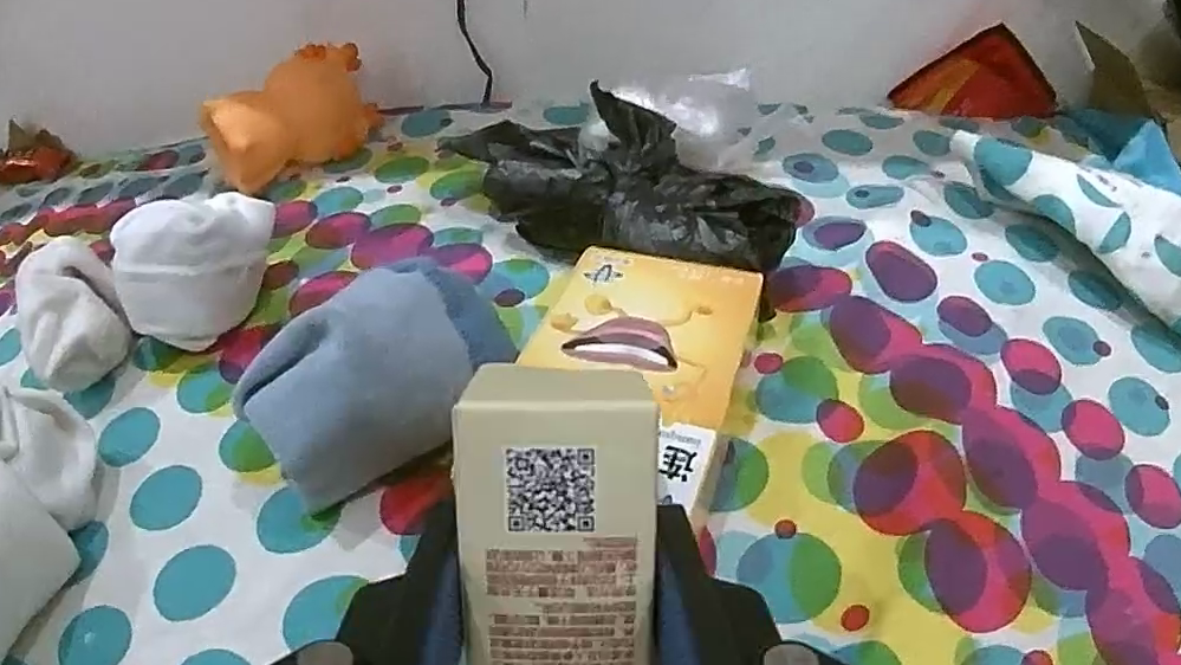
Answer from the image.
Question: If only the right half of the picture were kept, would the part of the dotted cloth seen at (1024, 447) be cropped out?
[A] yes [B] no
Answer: [B]

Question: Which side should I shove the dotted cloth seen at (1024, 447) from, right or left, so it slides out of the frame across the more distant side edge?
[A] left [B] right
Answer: [B]

